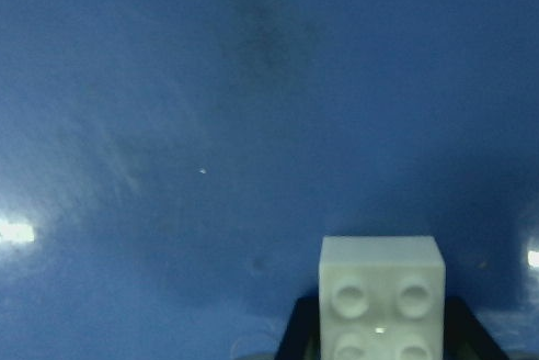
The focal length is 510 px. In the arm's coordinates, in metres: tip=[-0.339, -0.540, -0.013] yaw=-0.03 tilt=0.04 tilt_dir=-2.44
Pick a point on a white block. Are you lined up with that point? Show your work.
White block: at (380, 304)
Spot straight below the gripper: (385, 322)
Offset right in the picture ≈ -0.003 m
Offset up in the picture ≈ 0.019 m
Picture right, in the arm's axes = (cos(yaw), sin(yaw)) = (cos(-0.03), sin(-0.03)) = (1.000, -0.030)
Picture up, in the arm's axes = (-sin(yaw), cos(yaw)) = (0.030, 1.000)
Move = offset right * picture right + offset up * picture up = -0.003 * (1.000, -0.030) + 0.019 * (0.030, 1.000) = (-0.002, 0.019) m
Target = tip + move = (-0.339, -0.540) + (-0.002, 0.019) = (-0.341, -0.521) m
Length of the move = sqrt((-0.002)^2 + 0.019^2) = 0.019 m
Lined up (within 0.02 m)? 0.019 < 0.02, so yes
